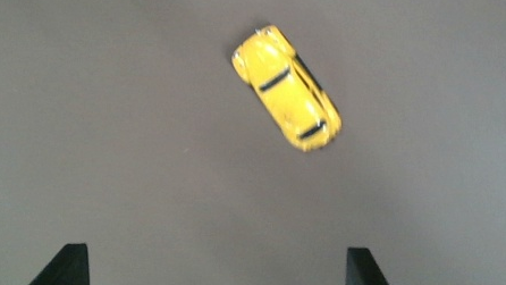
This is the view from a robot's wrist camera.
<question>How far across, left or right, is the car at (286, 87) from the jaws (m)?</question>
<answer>Right 0.040 m.</answer>
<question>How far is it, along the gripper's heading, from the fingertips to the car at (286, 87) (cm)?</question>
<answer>17.7 cm.</answer>
